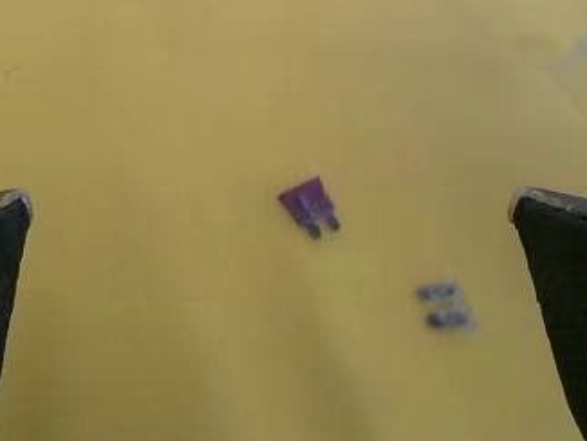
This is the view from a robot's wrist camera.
What's the depth to point (580,384) in cm? A rough figure will do. Number only. 9
What's the camera's distance to point (313,174) in cm? A rough figure will do. Number only. 25
Distance of point (363,319) from the lens in cm? A rough figure will do. Number only. 23
So how far is point (569,277) from point (313,174) in cm? A rough figure will do. Number only. 16
Is it more than 19 centimeters from the camera to point (504,51)? Answer yes or no. Yes.
Tell me if point (286,333) is nearer to the camera than 44 centimeters. Answer yes or no. Yes.
Please determine how far apart point (504,51) and point (580,384) are. I need it in cm. A rough figure will do. Number only. 33
